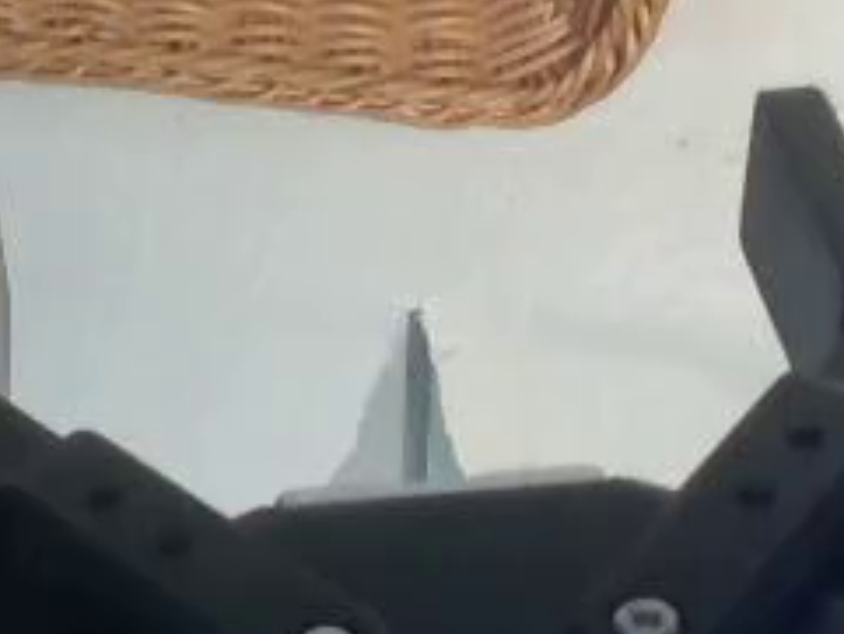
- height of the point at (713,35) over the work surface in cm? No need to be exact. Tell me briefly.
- It's 0 cm up.
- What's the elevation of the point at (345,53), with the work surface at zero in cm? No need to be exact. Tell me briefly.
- It's 5 cm up.
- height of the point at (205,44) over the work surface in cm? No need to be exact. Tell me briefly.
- It's 5 cm up.
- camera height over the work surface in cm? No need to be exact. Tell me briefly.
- It's 53 cm up.
